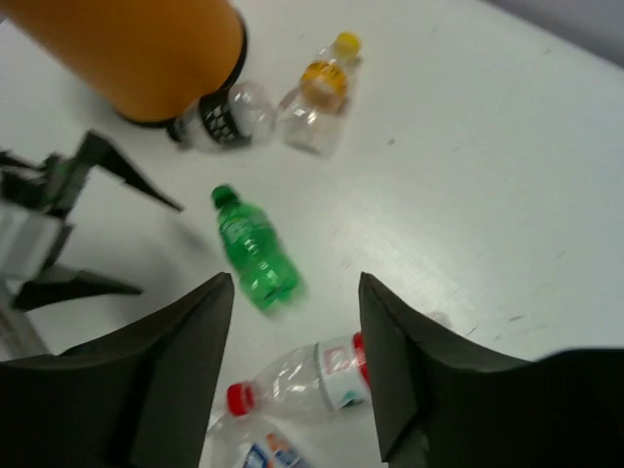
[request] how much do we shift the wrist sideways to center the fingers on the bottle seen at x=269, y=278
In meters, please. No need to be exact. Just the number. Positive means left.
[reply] 0.04
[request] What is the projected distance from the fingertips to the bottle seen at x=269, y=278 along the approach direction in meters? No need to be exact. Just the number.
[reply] 0.13
